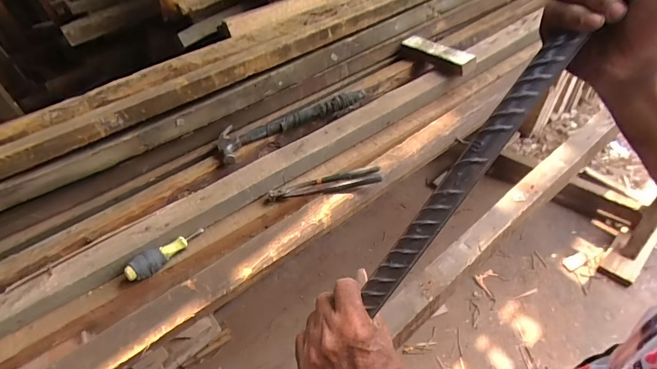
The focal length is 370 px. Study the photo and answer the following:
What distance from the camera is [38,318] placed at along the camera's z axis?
58.2 cm

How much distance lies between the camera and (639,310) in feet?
3.88

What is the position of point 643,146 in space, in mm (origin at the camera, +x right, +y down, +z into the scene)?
(272, -33, 322)

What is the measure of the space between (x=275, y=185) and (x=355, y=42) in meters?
0.38

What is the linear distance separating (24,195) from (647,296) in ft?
5.52

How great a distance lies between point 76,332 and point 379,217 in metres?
1.22

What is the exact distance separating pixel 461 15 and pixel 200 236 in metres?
0.80

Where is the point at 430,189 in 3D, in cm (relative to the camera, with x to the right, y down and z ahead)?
(47.3, 2.4, 172.7)

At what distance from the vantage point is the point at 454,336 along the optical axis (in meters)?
1.25

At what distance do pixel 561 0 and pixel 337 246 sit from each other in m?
1.27

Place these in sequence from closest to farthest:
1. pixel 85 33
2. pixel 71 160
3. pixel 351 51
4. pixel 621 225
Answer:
pixel 71 160 < pixel 351 51 < pixel 85 33 < pixel 621 225

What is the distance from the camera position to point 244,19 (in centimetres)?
117.6

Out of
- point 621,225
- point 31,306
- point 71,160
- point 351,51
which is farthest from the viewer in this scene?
point 621,225

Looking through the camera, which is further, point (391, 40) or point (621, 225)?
point (621, 225)

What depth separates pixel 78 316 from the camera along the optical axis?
0.59 meters

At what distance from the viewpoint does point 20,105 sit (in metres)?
1.78

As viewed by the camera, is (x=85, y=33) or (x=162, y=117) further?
(x=85, y=33)

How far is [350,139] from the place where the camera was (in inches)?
30.28

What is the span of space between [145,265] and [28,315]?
0.597ft

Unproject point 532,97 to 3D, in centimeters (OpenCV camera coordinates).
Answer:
(16.5, -7.1, 30.3)

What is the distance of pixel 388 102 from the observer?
0.79 m

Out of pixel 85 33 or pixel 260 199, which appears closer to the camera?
pixel 260 199

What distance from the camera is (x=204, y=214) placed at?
0.67 metres
